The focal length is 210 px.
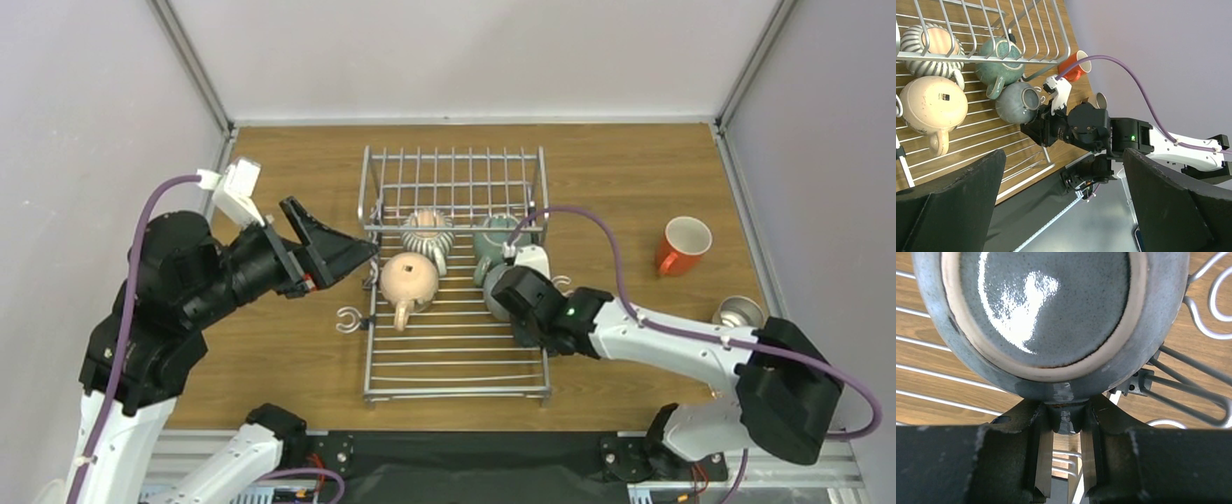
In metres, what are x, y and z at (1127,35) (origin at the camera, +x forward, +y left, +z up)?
(0.842, -0.254, 0.381)

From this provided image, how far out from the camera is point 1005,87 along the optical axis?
46.4 cm

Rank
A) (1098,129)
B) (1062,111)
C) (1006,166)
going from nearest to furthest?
(1098,129)
(1062,111)
(1006,166)

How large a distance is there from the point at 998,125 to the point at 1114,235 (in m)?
0.636

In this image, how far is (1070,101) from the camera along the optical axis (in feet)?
2.603

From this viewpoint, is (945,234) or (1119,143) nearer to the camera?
(945,234)

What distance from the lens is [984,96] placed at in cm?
52.1

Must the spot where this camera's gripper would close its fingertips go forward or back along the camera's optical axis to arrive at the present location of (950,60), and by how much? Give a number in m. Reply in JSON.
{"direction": "forward", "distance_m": 0.134}

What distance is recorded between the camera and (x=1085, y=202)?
0.726m

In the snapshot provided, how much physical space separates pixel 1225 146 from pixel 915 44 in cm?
63.0

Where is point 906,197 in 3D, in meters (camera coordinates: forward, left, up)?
(0.062, 0.049, -0.021)

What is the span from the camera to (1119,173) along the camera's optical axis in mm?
609

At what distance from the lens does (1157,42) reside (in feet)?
2.568

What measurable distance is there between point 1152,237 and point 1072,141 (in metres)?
0.329

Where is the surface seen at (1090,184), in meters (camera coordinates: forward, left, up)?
(0.736, -0.087, -0.204)

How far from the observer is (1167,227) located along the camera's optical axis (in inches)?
3.33

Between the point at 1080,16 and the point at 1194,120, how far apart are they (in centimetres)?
66.9

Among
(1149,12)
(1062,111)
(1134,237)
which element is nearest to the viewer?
(1062,111)

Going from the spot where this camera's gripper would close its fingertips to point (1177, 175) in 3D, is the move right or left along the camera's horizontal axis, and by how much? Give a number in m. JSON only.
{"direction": "right", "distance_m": 0.053}

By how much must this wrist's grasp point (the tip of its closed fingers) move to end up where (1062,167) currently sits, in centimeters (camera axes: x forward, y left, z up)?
(53.7, 0.9, -11.4)

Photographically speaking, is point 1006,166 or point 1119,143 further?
point 1006,166

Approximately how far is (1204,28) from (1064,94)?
60.0 cm

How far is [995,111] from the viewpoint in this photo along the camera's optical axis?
538 millimetres

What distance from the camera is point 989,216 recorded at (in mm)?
120

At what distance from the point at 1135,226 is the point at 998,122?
31.71 inches

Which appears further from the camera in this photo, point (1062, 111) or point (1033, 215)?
point (1033, 215)

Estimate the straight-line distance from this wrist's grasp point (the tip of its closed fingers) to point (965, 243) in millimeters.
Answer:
80
